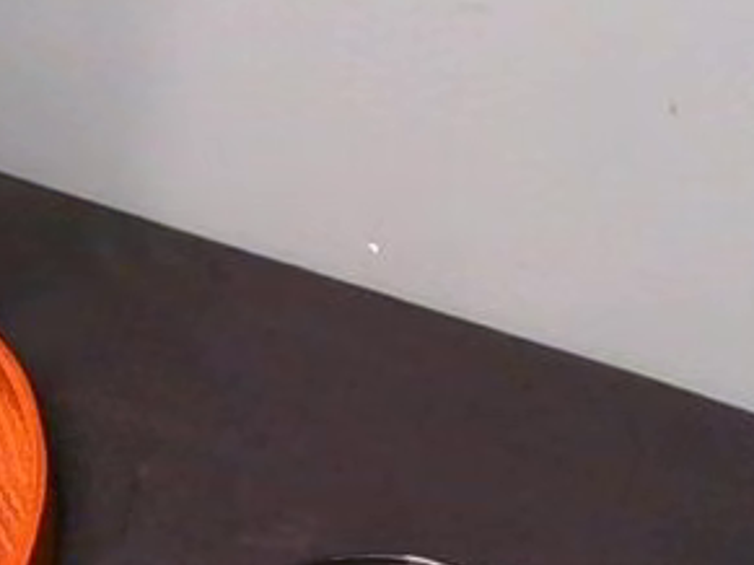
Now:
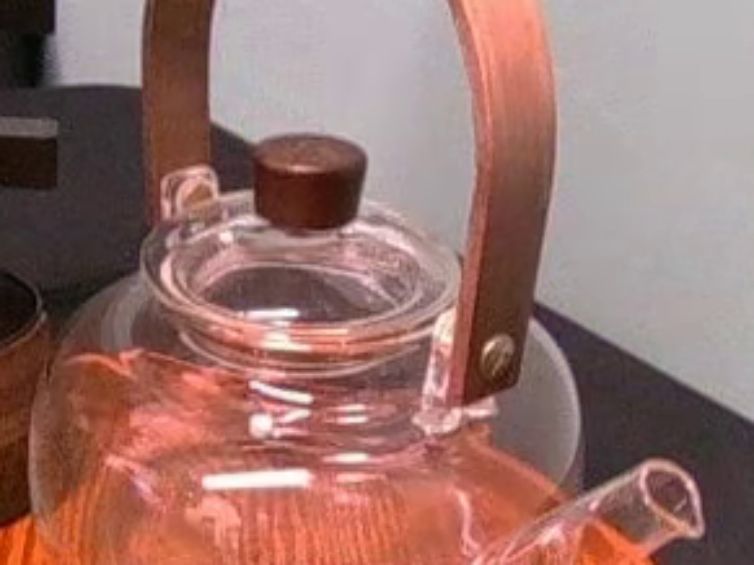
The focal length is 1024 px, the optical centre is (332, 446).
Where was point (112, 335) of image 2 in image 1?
out of view
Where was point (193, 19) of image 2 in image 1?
out of view
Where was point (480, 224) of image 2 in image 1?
out of view
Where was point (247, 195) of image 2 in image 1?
out of view
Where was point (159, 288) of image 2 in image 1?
out of view
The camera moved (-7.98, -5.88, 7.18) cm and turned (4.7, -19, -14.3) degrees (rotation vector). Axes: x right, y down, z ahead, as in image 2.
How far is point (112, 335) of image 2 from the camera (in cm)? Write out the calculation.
In image 1: out of view, so can't triangulate
Depth by eye ≈ 25.4 cm
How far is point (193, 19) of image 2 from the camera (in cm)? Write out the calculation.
In image 1: out of view, so can't triangulate
Depth by eye ≈ 26.4 cm
